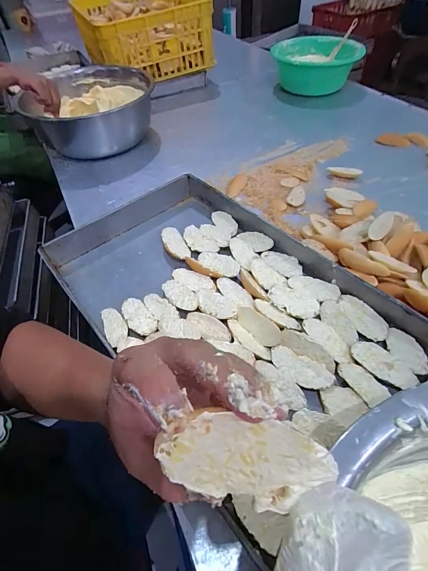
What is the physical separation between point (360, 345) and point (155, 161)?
703mm

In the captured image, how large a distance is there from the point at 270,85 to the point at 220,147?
0.46 m

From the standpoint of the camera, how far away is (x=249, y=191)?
0.73 metres

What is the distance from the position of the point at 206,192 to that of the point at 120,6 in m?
1.15

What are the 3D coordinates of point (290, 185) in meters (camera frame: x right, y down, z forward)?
(0.186, -0.241, 0.729)

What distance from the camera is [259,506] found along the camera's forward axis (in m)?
0.14

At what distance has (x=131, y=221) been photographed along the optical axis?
659 mm

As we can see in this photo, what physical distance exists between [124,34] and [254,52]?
56.1cm

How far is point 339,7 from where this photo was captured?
1930 millimetres

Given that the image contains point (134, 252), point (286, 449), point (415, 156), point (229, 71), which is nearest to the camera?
point (286, 449)

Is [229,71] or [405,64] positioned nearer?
[229,71]

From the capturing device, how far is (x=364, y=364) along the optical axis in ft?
1.41

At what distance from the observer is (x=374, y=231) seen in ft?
1.83

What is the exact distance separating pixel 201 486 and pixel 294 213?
0.62 meters

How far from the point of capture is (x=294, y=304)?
1.645 ft

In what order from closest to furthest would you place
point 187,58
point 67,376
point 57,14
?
point 67,376 → point 187,58 → point 57,14

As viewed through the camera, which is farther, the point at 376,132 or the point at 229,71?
the point at 229,71

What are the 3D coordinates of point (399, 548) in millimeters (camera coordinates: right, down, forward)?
(74, 105, 121)

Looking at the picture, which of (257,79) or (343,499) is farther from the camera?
(257,79)

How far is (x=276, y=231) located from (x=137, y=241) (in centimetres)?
29.3

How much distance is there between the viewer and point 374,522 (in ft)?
0.42

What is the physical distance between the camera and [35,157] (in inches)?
42.64

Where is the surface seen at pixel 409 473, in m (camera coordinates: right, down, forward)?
(0.214, 0.205, 0.329)
